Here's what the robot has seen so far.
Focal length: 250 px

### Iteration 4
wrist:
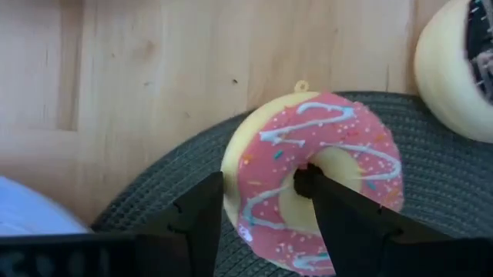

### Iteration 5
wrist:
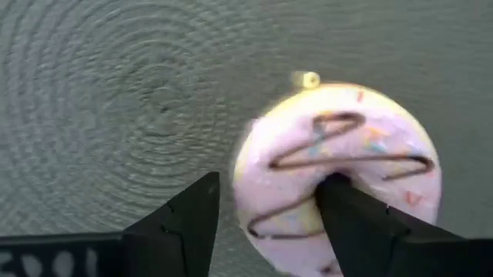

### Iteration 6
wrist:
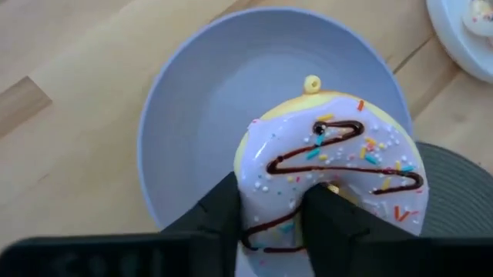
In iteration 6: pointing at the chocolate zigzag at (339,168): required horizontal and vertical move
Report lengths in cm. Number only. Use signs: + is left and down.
-2.1, -1.7

